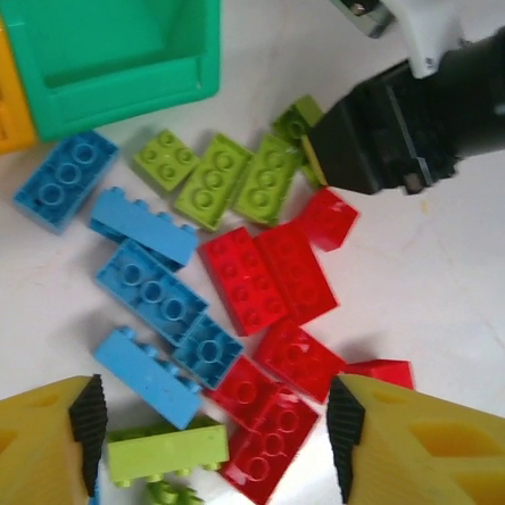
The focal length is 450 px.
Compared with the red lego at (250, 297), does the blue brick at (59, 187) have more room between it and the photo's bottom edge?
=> Yes
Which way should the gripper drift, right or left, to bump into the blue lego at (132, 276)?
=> Left
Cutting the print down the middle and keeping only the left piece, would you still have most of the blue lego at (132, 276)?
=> Yes
